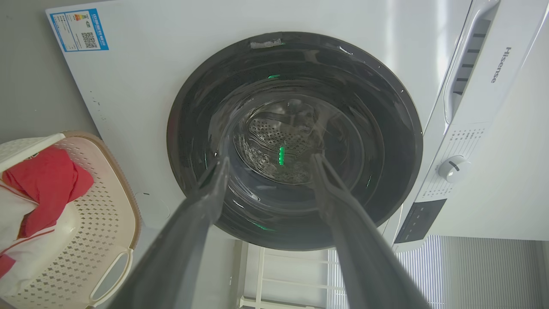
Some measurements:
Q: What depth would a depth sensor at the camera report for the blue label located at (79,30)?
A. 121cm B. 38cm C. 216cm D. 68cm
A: B
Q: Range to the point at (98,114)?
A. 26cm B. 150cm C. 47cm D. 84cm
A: C
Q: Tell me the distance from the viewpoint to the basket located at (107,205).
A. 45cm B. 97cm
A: A
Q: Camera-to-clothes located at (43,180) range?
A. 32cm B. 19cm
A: A
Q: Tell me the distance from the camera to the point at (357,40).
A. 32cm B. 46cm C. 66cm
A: A
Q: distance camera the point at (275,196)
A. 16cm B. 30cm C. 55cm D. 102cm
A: C
